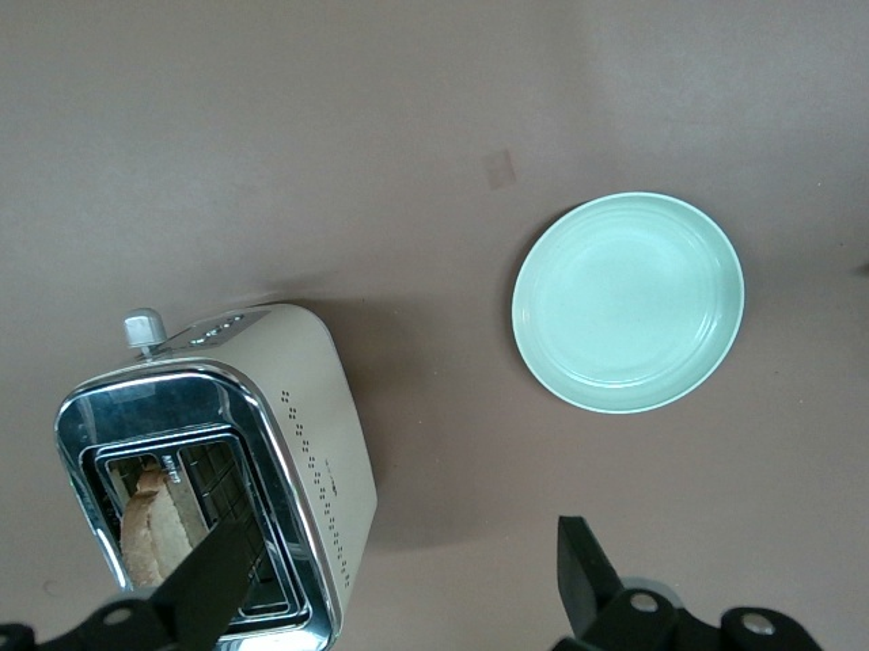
Which way across the photo must the toaster be dragged so that it reaches the mint-green plate at (629, 297)? Select right or left.
[A] left [B] right
Answer: B
The mint-green plate at (629, 297) won't move. To reach it, does the toaster go up or down in the image?
[A] up [B] down
Answer: A
